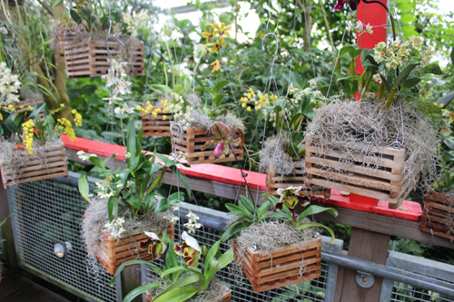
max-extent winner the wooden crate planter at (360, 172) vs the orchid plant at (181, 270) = orchid plant
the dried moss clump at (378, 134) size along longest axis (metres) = 0.30
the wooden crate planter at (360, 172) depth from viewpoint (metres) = 0.95
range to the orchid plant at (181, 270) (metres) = 1.21
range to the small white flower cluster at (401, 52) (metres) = 0.90
